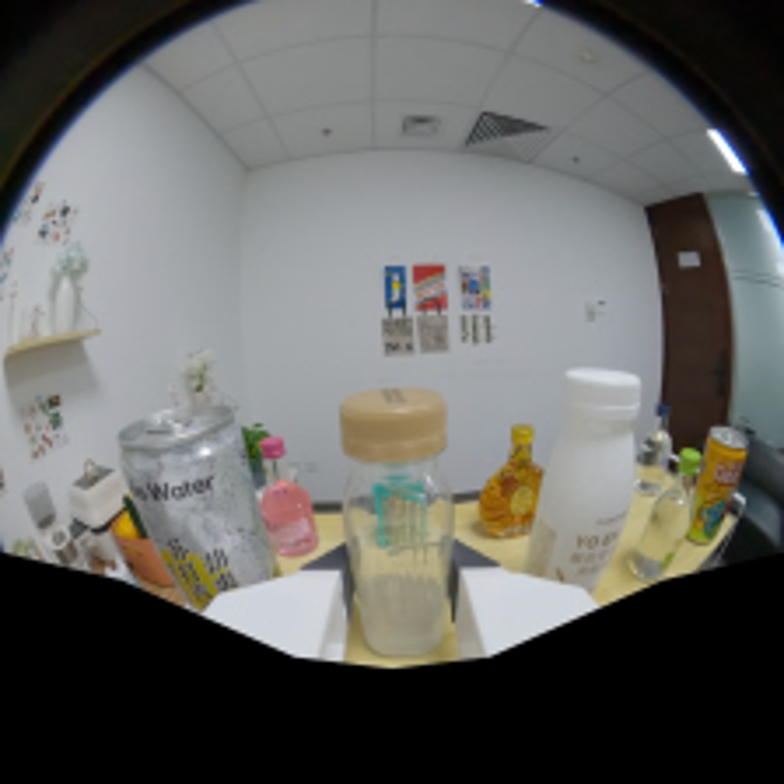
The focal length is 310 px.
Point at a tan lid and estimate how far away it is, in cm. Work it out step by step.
Pixel: (379, 425)
Opposite edges: (341, 425), (446, 425)
Size in pixels = 446 - 341 = 105 px
True size ≈ 3.0 cm
Distance = focal length × true size / size in pixels = 310 × 3.0 / 105 = 8.9 cm
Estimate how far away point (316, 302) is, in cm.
182.6
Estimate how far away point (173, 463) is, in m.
0.08
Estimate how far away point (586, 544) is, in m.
0.11
